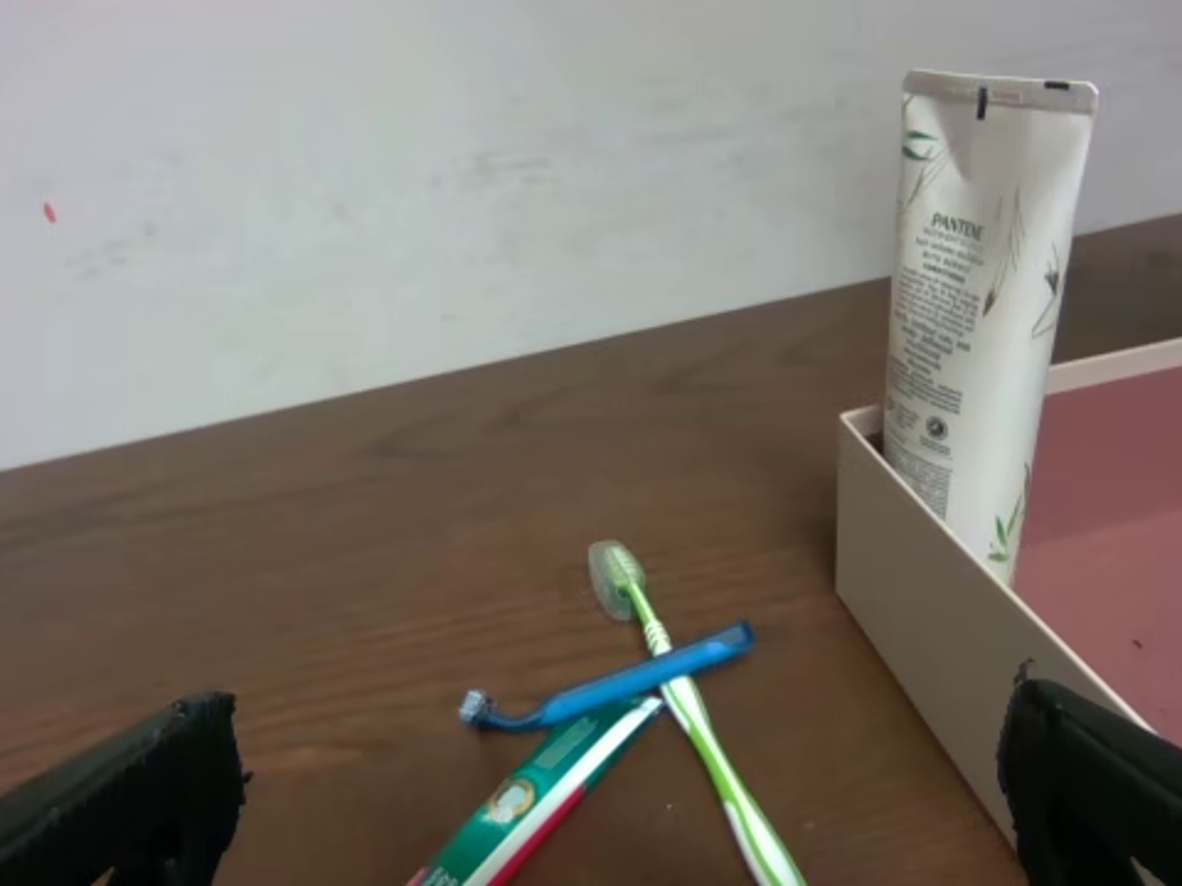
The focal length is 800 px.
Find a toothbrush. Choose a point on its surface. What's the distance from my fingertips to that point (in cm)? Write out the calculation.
Where the fingertips would meet: pixel (597, 728), depth ≈ 9.5 cm
Toothbrush: pixel (722, 648), depth ≈ 31.6 cm
Ahead = object depth − fingertip depth = 31.6 − 9.5 = 22.1 cm
Right of the fingertips ≈ 4.7 cm
Down from the fingertips ≈ 4.7 cm
Straight-line distance = √(ahead² + right² + down²) = √(22.1² + 4.7² + 4.7²) = 23.1 cm
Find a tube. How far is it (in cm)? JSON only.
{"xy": [996, 146], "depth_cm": 22.3}
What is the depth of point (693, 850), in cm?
26.4
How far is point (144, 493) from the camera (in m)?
0.524
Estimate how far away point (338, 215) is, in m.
0.553
